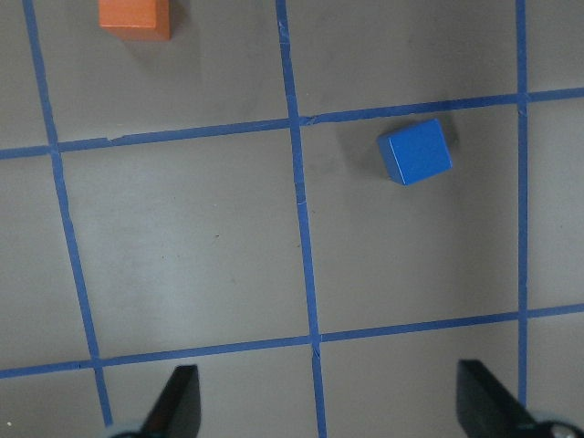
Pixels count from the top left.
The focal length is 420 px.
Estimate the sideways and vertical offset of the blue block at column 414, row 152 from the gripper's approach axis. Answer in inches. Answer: Right by 3.9 in and up by 3.6 in.
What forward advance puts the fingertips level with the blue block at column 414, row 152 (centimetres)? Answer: 24.6 cm.
